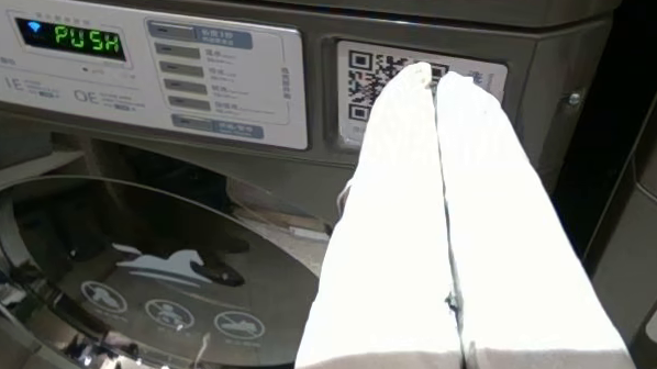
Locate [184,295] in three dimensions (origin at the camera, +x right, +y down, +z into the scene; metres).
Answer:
(-0.142, 0.109, 0.734)

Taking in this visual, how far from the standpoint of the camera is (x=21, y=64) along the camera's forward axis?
0.476 meters

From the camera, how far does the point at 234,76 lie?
44.2cm

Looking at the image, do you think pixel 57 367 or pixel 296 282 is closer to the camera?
pixel 296 282

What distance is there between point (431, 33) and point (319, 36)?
0.063 meters

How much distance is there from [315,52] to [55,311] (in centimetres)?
56.2

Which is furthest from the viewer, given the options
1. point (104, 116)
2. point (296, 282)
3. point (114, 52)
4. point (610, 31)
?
point (296, 282)

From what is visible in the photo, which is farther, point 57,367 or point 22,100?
point 57,367

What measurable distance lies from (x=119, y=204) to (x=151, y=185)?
0.086 m

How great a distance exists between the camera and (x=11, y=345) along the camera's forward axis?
36.84 inches

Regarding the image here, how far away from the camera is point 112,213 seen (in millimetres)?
670

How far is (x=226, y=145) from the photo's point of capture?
1.636 ft

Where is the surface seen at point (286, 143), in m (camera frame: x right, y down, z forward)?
(-0.027, -0.029, 0.487)

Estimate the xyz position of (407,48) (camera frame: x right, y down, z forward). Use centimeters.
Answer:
(4.5, -7.8, 40.6)

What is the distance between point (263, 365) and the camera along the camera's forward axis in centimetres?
83.6

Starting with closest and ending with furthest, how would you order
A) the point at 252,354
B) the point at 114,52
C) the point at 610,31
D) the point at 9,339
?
the point at 610,31
the point at 114,52
the point at 252,354
the point at 9,339

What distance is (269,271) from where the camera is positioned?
0.661 metres

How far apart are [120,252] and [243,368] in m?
0.233

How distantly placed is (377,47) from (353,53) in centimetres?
1.5

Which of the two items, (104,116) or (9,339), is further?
(9,339)

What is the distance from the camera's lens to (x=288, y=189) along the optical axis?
533 millimetres

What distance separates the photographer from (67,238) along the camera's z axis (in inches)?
28.67

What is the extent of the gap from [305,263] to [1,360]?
23.94 inches
